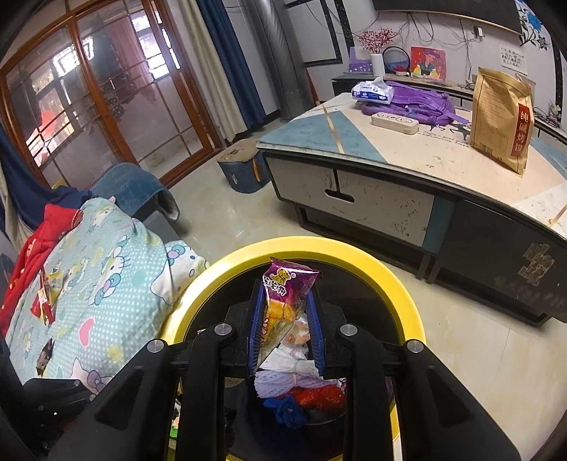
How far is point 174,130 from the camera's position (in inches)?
69.56

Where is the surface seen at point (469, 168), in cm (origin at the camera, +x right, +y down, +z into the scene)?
(44.4, -15.0, 37.7)

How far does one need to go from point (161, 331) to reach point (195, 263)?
0.317 ft

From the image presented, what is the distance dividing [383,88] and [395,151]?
37.4 cm

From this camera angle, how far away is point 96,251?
11.27 inches

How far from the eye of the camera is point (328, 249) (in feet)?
0.787

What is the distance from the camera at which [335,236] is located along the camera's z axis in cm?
88.1

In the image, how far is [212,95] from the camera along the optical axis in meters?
1.659

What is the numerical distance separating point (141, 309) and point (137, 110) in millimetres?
2016

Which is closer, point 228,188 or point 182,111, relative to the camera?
point 228,188

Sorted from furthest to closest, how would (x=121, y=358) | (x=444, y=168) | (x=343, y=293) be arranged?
(x=444, y=168) → (x=343, y=293) → (x=121, y=358)

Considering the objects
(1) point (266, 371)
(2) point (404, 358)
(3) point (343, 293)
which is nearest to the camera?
(2) point (404, 358)

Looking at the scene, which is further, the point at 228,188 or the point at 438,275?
the point at 228,188

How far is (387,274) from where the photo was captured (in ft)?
0.637

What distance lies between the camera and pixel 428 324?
0.543 metres

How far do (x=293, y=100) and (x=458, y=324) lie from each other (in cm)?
220.0

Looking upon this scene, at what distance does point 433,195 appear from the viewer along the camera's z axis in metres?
0.426

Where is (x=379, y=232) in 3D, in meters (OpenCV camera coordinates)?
(0.303, 0.005, 0.654)

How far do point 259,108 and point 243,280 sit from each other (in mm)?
2109

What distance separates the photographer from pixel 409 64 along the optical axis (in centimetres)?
118.4

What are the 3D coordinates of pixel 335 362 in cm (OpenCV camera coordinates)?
(1.7, 4.4, 6.3)

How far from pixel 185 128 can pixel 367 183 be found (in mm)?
1949

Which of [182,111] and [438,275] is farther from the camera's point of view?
[182,111]
